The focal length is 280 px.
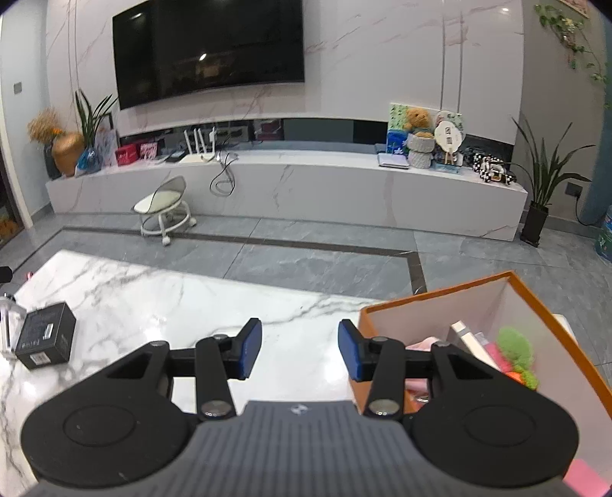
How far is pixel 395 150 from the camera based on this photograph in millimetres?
1368

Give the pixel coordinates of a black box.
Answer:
(46, 340)

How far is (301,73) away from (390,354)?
4.584 ft

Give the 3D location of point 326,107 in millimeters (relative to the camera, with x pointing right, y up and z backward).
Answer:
(130, 765, -1328)

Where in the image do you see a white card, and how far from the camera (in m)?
(471, 344), 0.238 m

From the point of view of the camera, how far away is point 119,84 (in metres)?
1.275

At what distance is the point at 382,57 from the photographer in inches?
43.96

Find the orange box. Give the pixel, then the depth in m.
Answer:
(440, 302), 0.267 m

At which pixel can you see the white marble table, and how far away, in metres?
(161, 302), 0.419 metres

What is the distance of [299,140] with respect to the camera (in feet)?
4.834

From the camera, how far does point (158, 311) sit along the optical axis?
402mm

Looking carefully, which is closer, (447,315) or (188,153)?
(447,315)

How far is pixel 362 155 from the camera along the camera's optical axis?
55.08 inches

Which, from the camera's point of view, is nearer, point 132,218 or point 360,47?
point 360,47

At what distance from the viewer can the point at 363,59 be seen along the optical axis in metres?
1.141

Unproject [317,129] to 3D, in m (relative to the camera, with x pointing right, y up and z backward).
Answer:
(0.084, 0.678, -1.416)

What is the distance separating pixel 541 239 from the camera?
1.272 m

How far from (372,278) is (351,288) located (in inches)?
4.01

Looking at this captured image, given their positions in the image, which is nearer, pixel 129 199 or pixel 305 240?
pixel 305 240

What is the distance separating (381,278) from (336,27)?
3.971 feet

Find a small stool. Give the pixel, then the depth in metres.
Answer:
(165, 207), 1.260 metres

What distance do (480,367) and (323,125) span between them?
1.515 m
